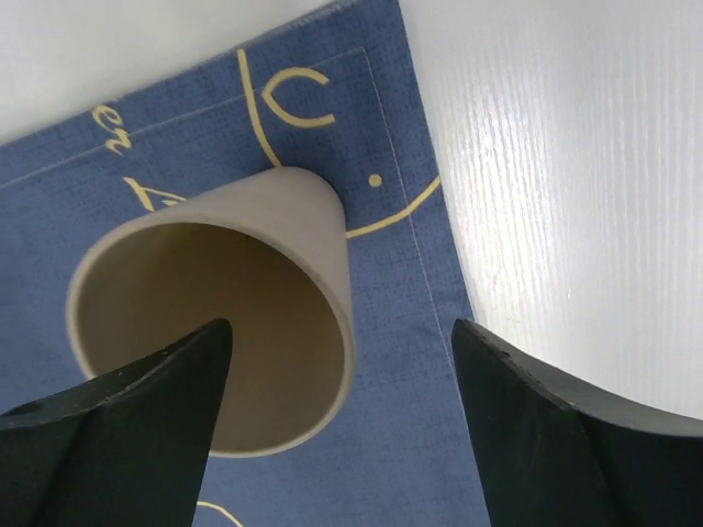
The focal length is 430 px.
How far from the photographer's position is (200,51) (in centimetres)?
21.1

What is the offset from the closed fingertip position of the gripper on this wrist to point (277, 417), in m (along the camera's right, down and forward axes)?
(-0.022, 0.033, 0.002)

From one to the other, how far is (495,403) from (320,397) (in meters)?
0.06

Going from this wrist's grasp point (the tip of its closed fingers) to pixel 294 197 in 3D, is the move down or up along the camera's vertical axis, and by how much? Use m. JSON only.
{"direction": "up", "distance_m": 0.047}

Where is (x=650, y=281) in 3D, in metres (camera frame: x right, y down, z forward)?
(0.171, 0.008, 0.243)

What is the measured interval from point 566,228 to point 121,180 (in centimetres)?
24.8

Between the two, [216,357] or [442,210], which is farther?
[442,210]

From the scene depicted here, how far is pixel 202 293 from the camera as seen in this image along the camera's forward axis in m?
0.19

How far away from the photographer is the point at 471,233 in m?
0.24

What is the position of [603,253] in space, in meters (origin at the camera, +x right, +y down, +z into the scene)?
(0.141, -0.008, 0.238)

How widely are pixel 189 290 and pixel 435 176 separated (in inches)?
5.28

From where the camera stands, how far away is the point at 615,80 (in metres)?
0.20

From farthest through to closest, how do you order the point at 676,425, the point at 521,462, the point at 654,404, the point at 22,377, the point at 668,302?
the point at 22,377 → the point at 654,404 → the point at 668,302 → the point at 521,462 → the point at 676,425

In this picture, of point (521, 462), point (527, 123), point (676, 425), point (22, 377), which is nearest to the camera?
point (676, 425)

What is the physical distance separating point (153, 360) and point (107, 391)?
0.02 meters

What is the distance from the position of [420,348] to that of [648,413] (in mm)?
198

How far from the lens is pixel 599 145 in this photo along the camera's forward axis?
216mm

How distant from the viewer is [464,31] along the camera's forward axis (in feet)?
0.66

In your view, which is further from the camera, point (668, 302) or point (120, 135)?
point (668, 302)

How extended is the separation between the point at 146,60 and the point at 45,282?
156 millimetres

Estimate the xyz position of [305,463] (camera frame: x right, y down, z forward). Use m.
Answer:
(-0.034, 0.147, 0.319)

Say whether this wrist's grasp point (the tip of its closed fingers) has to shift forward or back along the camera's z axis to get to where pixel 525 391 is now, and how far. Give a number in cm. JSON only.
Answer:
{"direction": "back", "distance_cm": 6.0}

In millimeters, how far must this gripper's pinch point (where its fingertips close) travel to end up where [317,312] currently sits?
52

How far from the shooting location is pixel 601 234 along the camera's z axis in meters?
0.23

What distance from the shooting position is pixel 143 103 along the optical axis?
220mm

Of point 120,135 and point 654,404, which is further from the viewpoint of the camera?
point 654,404

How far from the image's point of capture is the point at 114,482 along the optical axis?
0.07 m
